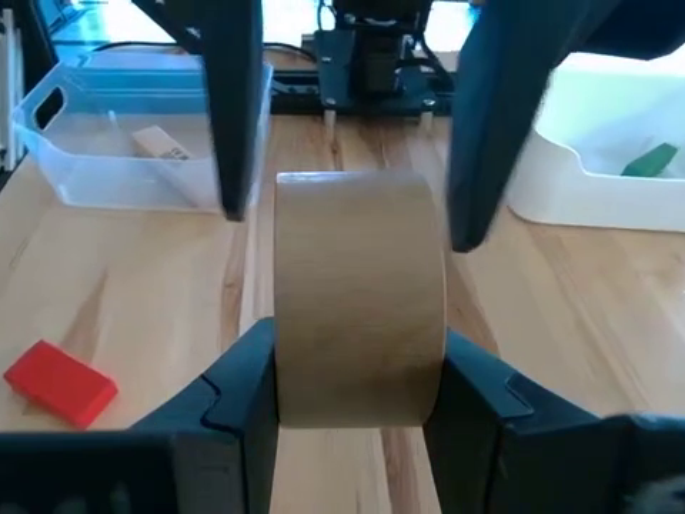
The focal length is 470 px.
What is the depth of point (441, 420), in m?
0.082
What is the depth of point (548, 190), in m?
0.376
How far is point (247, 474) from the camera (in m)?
0.070
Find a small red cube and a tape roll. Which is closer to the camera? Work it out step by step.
Small red cube: at (49, 377), depth ≈ 27.3 cm
Tape roll: at (358, 257), depth ≈ 8.3 cm
Compare the depths: 8.3 < 27.3
Closer: tape roll
